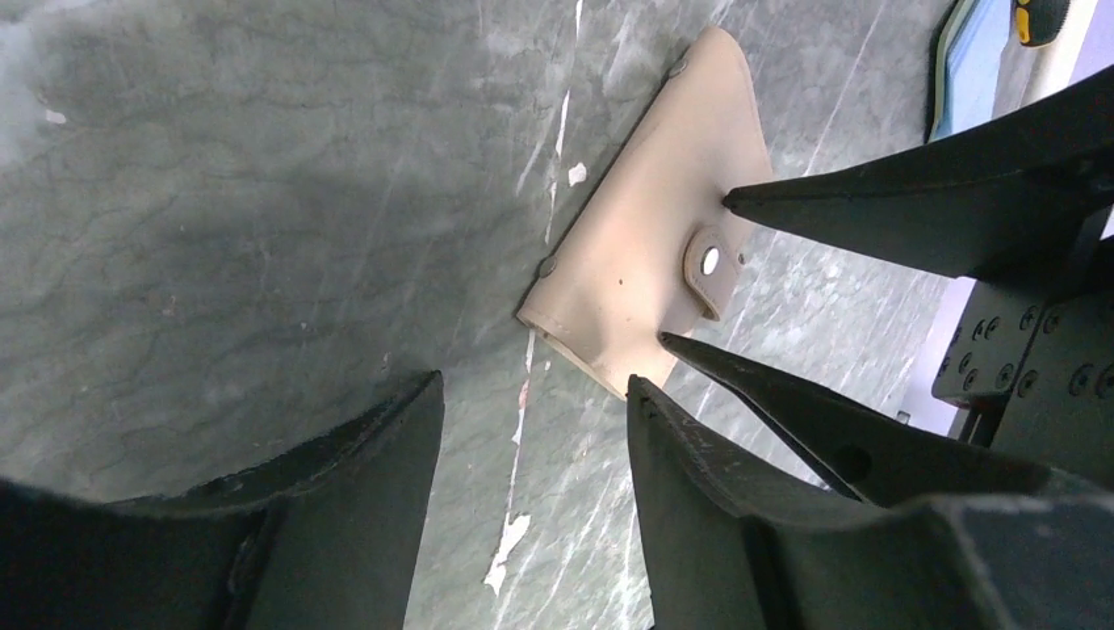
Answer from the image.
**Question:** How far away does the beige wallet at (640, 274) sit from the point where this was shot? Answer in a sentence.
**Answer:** Looking through the camera, the beige wallet at (640, 274) is about 0.18 m away.

